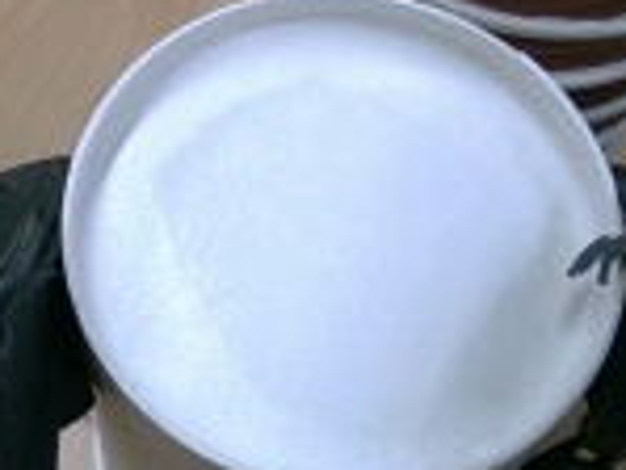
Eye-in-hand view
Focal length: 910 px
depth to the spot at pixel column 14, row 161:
316 millimeters
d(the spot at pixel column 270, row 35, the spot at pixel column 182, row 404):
43 millimeters
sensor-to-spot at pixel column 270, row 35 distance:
101 millimeters
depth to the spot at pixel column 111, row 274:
88 millimeters
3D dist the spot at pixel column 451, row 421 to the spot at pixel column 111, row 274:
35 millimeters
